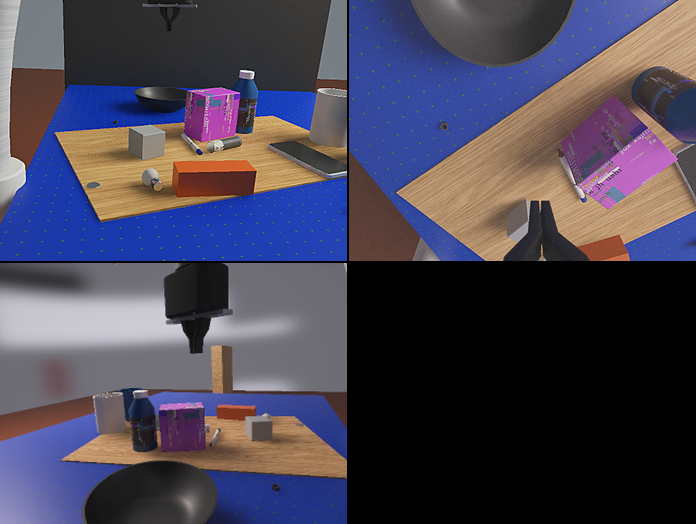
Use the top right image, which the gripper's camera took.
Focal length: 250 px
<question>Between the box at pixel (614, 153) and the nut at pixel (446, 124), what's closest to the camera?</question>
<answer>The box sits closer.</answer>
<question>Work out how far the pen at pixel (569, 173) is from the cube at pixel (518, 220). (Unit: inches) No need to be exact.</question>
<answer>It's about 4 in.</answer>
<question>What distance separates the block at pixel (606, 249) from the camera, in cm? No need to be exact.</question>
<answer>Around 43 cm.</answer>
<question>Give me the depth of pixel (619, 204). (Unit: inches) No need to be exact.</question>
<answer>It's 16 in away.</answer>
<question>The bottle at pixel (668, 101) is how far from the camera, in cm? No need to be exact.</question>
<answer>It's roughly 25 cm from the lens.</answer>
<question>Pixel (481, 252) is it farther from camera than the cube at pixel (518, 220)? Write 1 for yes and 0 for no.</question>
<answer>1</answer>
